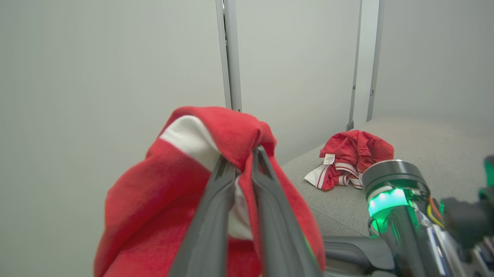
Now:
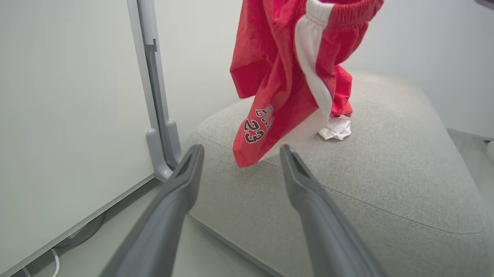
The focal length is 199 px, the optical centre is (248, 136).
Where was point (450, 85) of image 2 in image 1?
out of view
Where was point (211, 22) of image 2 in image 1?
[280, 90]
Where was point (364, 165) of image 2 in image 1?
hidden
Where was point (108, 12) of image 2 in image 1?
[214, 97]
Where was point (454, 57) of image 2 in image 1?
out of view
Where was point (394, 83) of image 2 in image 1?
[468, 135]
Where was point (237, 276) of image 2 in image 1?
out of view
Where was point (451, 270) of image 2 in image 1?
out of view
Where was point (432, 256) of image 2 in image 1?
out of view
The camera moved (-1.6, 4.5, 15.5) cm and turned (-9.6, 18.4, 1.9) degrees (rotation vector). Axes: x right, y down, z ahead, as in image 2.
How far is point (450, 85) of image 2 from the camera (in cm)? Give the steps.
Same point in image 1: out of view, so can't triangulate
Depth ~ 98.2 cm
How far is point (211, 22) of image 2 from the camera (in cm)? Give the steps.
Same point in image 1: (280, 90)
Lens distortion: small
Without the rotation = (280, 90) rotated by (9.6, -18.4, -1.9) degrees = (213, 53)
Parallax in y = 53 - 22 = 31 px
Pixels from centre = 53 - 136 = -83 px
Depth = (focal length * move down - pixels from centre * move ahead) / parallax = (199 * 4.5 - (-83) * 15.5) / 31 = (895.5 - (-1286.5)) / 31 = 2182 / 31 = 70.4 cm
